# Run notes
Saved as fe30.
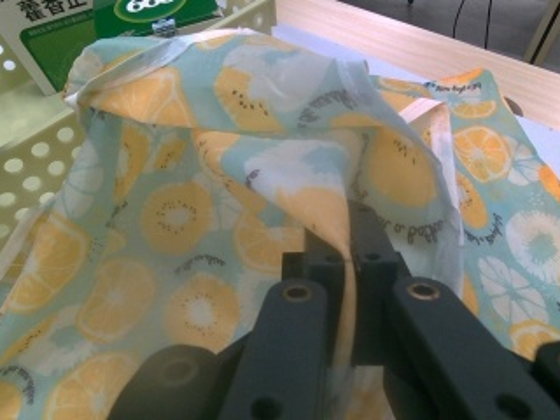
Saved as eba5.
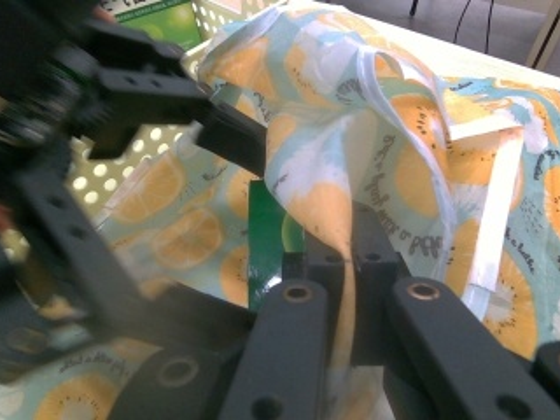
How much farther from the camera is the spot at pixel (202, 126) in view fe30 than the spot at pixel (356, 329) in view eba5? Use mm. 44mm.
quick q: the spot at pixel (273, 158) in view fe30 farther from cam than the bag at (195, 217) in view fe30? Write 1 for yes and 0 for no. 0
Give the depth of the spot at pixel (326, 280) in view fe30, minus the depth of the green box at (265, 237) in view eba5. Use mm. -73mm.
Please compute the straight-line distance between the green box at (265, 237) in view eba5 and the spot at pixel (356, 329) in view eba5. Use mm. 79mm.
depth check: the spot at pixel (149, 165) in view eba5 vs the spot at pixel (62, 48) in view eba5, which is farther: The spot at pixel (149, 165) in view eba5.
